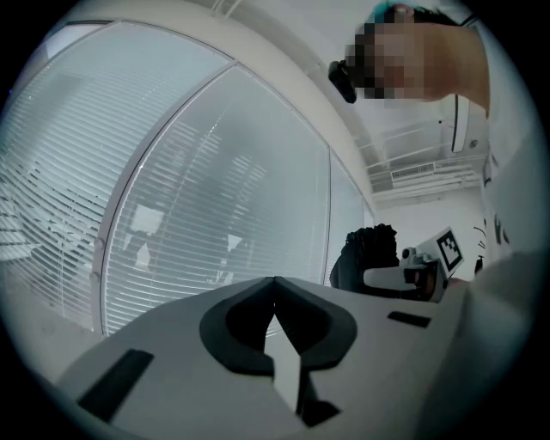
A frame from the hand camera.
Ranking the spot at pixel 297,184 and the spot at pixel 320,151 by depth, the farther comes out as the spot at pixel 320,151.
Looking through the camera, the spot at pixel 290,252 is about 68.4 centimeters away.
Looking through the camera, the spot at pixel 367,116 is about 167.7 centimeters away.
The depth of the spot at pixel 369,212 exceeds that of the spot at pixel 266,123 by 157.8 centimeters.
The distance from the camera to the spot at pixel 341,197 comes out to 125.4 centimeters.
